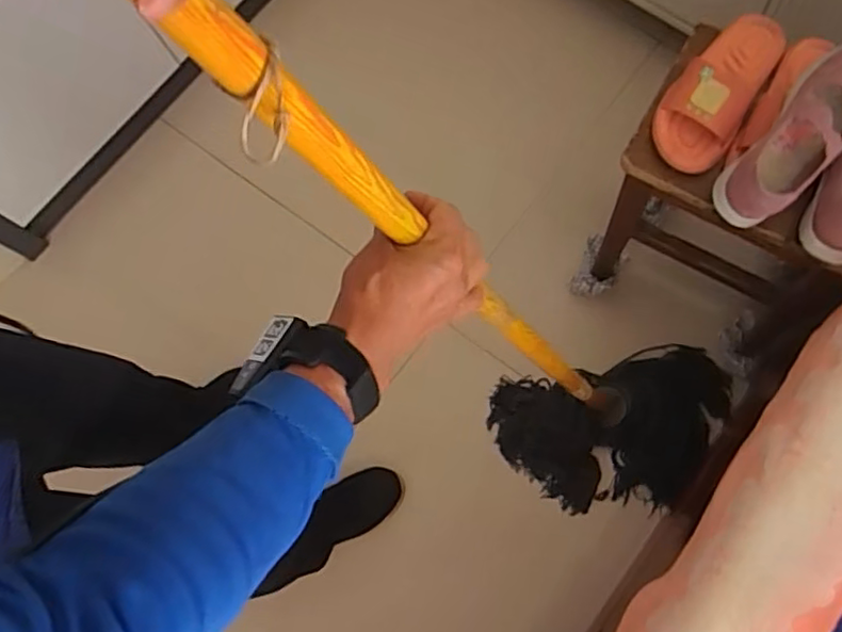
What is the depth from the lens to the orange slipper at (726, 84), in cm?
87.0
